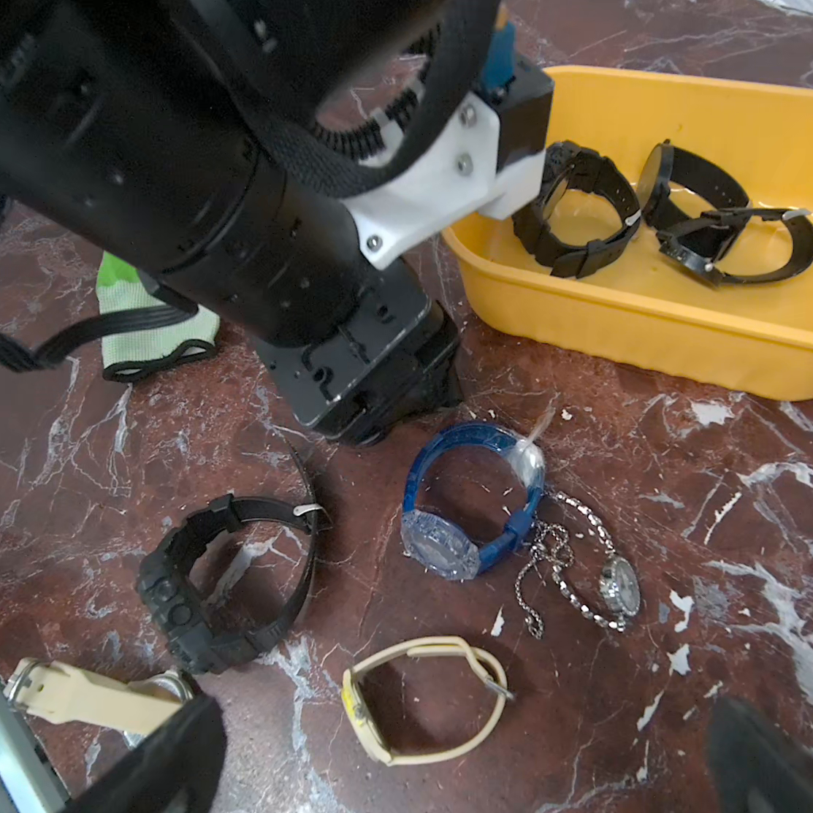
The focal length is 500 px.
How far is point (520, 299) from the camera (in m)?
0.26
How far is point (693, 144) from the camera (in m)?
0.31
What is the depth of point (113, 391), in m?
0.33
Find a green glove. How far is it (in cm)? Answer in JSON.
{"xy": [139, 353], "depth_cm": 31.7}
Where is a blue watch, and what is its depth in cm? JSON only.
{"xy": [437, 542], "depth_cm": 22.2}
